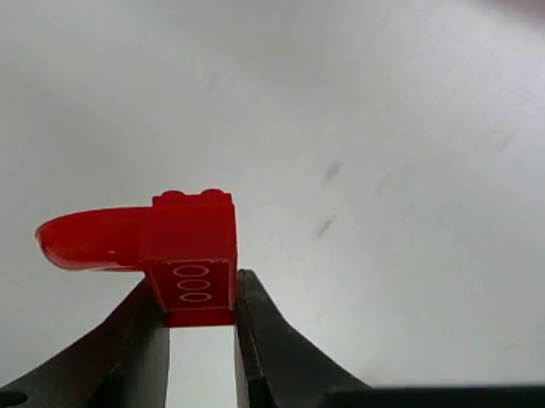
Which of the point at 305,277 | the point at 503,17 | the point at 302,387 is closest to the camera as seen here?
the point at 302,387

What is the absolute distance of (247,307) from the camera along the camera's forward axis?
11.4 cm

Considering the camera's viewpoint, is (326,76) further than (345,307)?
No

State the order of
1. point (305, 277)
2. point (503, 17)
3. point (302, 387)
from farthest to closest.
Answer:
1. point (305, 277)
2. point (503, 17)
3. point (302, 387)

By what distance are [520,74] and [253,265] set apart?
0.490 ft

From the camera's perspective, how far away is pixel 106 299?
30.6cm

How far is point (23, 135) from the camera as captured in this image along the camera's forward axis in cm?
28.8

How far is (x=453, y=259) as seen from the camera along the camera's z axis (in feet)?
0.960

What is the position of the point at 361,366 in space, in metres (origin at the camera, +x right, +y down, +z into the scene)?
(0.044, 0.083, 0.307)

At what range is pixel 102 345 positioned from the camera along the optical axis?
9.4 cm

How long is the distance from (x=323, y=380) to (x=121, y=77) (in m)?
0.229

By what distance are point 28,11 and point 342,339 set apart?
221 mm

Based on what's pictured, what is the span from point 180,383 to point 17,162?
0.142 meters

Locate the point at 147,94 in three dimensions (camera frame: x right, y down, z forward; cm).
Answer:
(-5.9, -5.2, 28.1)

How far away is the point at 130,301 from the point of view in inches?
4.66

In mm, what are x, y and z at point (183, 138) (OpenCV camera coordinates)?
(-43, -31, 285)

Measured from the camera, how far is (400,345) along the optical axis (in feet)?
0.996

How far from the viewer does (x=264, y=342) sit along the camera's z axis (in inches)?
3.78

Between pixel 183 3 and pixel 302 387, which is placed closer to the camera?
pixel 302 387

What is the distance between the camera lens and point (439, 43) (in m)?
0.270

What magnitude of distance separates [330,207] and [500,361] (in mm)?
115

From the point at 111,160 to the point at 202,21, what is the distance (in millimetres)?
80
